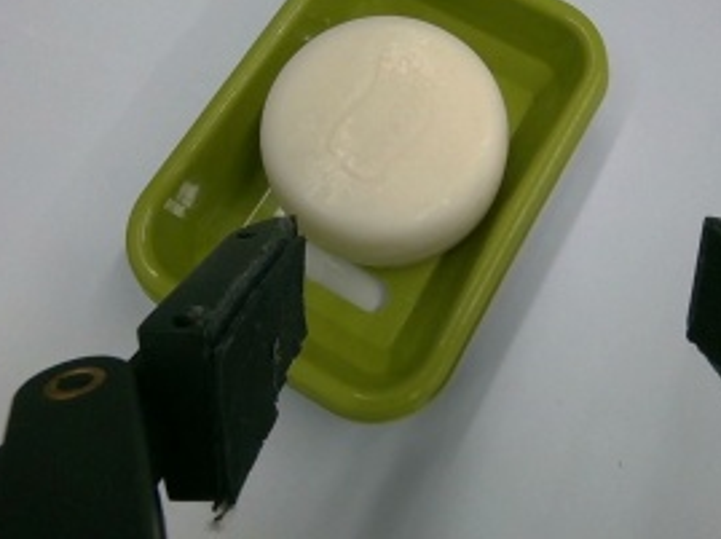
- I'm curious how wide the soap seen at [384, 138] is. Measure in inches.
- 2.5 in.
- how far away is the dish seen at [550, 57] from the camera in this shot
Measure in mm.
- 184 mm.
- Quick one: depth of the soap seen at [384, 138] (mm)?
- 149 mm.
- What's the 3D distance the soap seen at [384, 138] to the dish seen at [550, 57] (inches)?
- 2.7 in.
